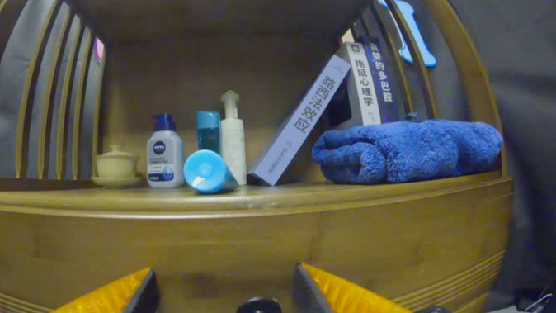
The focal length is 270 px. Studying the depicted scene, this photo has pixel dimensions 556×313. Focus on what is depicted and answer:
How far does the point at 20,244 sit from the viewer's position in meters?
0.111

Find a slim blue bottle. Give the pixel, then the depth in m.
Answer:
[209, 129], 0.438 m

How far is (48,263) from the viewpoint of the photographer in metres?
0.116

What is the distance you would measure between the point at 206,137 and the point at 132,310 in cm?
37.8

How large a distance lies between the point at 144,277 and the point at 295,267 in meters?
0.087

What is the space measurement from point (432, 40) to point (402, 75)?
0.648m

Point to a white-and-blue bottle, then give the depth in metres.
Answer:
[163, 151], 0.405 metres

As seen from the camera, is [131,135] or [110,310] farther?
[131,135]

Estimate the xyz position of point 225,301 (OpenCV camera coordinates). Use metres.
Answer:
(-0.028, 0.101, 0.140)

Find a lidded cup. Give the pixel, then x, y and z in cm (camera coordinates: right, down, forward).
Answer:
[116,163], at (-25.7, 1.2, 37.9)

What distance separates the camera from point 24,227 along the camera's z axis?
0.114 meters

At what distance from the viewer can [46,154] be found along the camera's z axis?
277mm

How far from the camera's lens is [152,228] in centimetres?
13.6

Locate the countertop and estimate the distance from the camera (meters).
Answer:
(268, 196), 0.163 meters

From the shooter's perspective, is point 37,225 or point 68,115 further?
point 68,115

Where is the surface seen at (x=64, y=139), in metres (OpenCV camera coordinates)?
(-0.327, -0.035, 0.325)

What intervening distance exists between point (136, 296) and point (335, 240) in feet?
0.388

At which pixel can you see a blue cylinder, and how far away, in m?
(209, 173), 0.180 m

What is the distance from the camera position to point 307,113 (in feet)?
1.253

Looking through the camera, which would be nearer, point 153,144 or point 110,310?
point 110,310

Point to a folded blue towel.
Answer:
(406, 151)

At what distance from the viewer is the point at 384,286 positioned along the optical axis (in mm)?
164

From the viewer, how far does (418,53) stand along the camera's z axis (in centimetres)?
34.3
